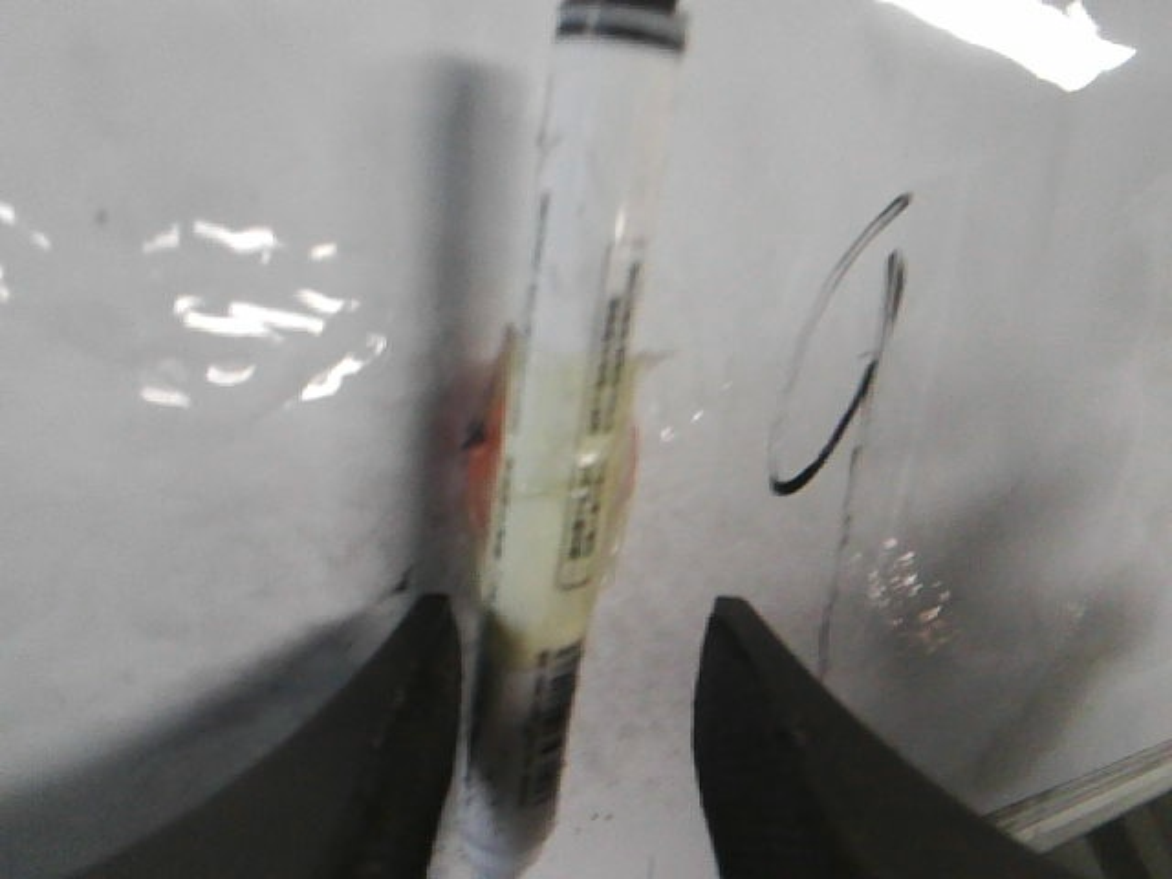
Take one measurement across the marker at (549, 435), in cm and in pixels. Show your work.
Physical size ≈ 1.9 cm
Edge pixels: (501, 430), (632, 446)
Size in the image = sqrt((632 - 501)^2 + (446 - 430)^2) = 132 px
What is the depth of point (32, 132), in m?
0.095
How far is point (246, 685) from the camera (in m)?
0.123
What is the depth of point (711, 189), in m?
0.150
